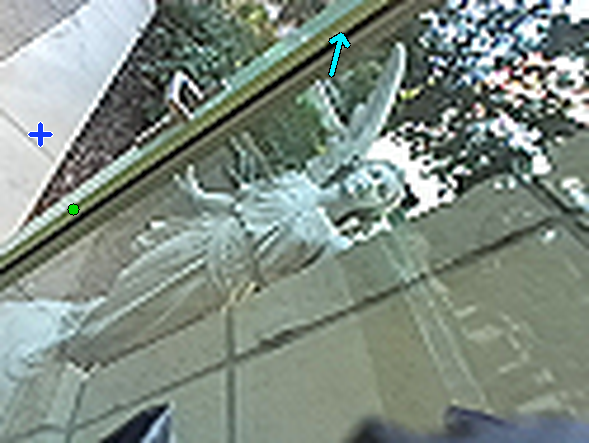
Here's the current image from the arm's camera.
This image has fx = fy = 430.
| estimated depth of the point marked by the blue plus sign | 188.2 cm |
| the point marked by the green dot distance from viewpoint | 89.2 cm |
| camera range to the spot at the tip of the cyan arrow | 64.4 cm |
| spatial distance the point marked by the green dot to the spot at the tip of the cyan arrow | 65.7 cm |
